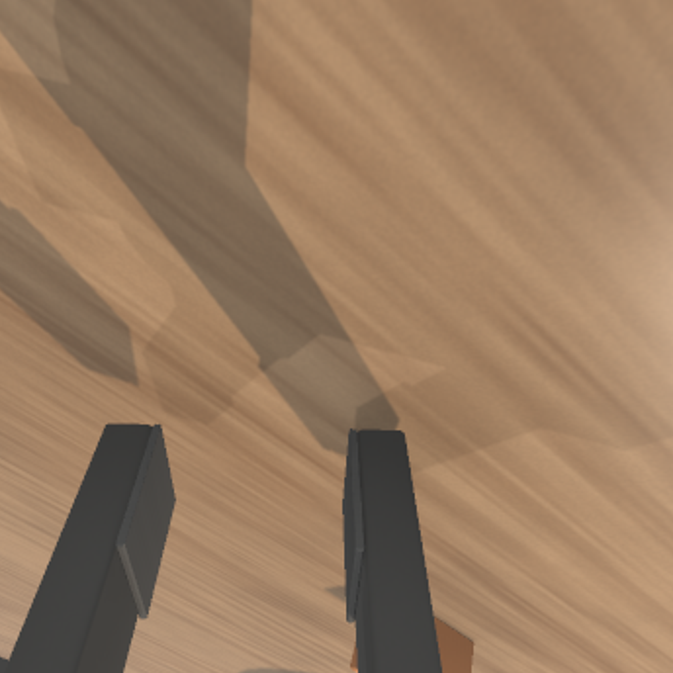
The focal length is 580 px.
distance between the spot at pixel 4,298 and the spot at pixel 77,263 (millimetres): 23
viewer distance to the spot at pixel 474,628 (millimetres): 162
shallower of the spot at pixel 220,615 and the spot at pixel 4,298: spot at pixel 4,298
